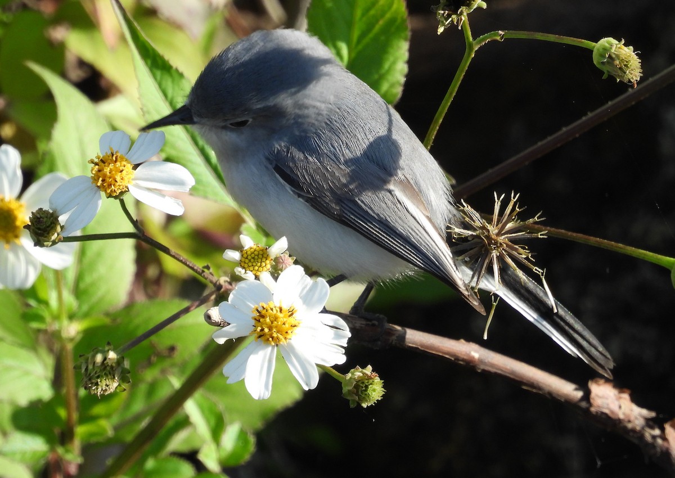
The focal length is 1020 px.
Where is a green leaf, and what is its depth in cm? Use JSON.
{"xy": [70, 159], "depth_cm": 21.9}
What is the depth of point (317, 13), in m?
0.211
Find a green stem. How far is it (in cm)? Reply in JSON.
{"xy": [149, 243], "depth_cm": 17.7}
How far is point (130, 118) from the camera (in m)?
0.276
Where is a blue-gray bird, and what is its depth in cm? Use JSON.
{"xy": [342, 175], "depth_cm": 21.5}
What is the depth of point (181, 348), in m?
0.215
